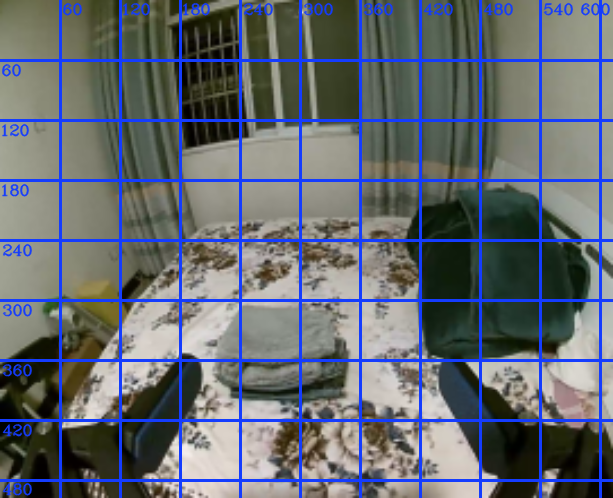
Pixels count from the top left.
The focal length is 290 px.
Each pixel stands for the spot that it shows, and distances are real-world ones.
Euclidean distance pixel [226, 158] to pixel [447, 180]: 1.48 metres
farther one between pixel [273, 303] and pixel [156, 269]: pixel [156, 269]
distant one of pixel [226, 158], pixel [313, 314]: pixel [226, 158]
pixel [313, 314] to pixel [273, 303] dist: 0.35 metres
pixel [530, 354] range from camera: 0.69 metres
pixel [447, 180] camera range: 1.62 metres
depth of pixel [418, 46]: 1.25 metres
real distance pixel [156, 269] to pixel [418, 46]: 2.51 metres
